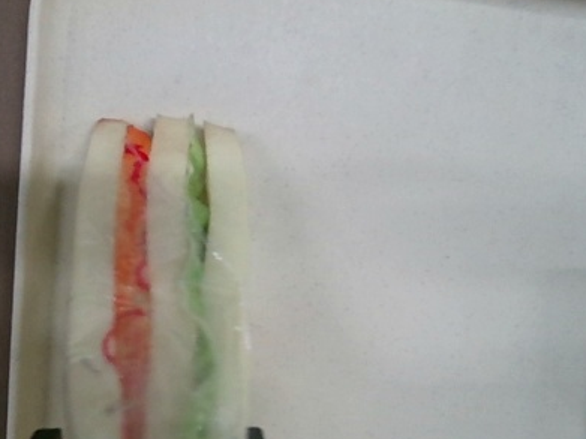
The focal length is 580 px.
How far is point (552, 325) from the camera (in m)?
0.224
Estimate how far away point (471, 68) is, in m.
0.205
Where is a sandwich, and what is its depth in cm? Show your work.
Location: (162, 339)
Endpoints: (63, 343), (245, 359)
Span in pixels = √((245 - 63)² + (359 - 343)²) = 183 px
Real span ≈ 4.5 cm
Distance from the camera = focal length × real span / span in pixels = 580 × 4.5 / 183 = 14.3 cm
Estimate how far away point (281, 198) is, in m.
0.207
